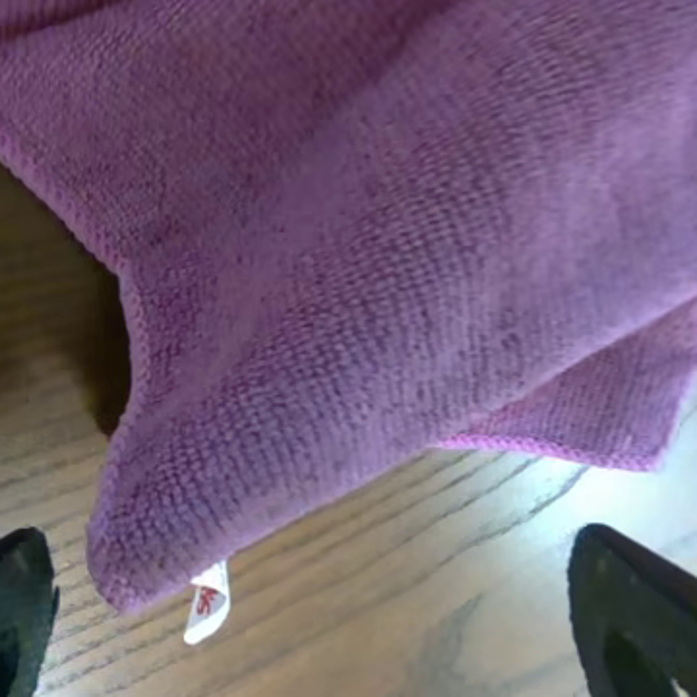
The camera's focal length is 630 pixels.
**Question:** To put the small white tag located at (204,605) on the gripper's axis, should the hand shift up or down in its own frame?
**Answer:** down

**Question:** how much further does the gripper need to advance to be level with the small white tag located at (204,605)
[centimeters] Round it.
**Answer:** 4

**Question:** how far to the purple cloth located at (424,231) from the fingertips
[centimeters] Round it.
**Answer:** 5

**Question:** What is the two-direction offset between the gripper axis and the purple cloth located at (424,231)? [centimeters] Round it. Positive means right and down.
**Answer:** (2, -5)

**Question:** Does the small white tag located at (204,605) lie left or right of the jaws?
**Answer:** left

